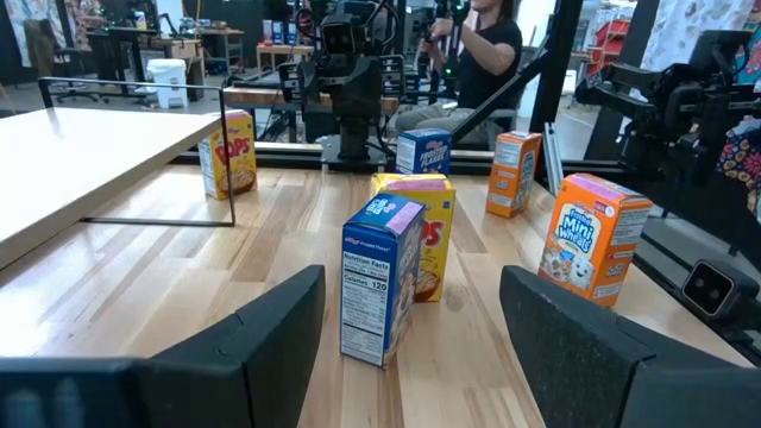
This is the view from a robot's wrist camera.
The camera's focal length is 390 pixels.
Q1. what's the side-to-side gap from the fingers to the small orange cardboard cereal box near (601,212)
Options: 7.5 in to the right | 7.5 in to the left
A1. 7.5 in to the right

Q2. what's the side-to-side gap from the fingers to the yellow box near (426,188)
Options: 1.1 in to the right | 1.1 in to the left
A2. 1.1 in to the right

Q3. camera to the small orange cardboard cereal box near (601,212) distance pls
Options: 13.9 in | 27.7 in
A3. 13.9 in

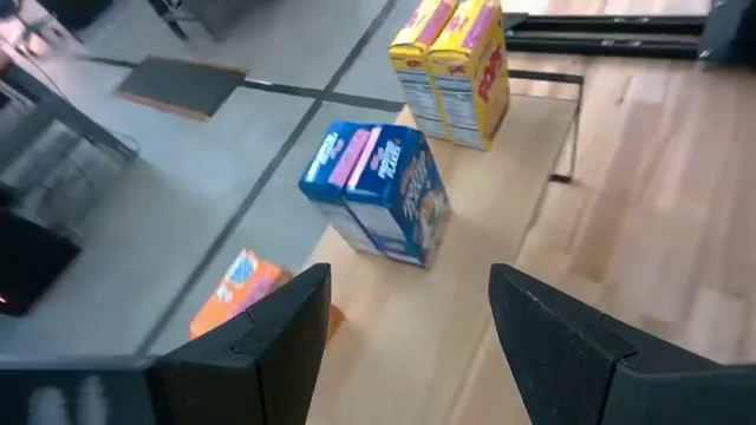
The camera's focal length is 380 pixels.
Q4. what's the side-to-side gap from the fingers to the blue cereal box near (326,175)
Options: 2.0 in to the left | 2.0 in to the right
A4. 2.0 in to the left

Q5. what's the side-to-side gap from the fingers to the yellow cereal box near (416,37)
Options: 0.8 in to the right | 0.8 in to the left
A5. 0.8 in to the right

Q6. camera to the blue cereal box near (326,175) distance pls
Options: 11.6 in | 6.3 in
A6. 11.6 in

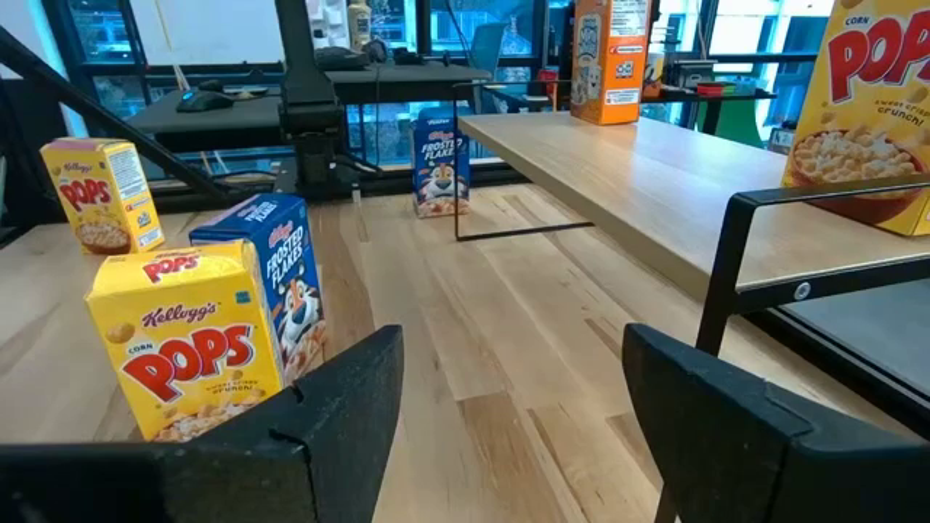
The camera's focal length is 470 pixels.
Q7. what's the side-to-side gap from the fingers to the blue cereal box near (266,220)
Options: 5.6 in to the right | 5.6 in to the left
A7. 5.6 in to the left

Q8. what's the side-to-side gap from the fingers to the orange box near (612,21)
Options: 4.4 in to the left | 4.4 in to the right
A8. 4.4 in to the right

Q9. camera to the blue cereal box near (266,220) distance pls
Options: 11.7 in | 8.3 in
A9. 11.7 in

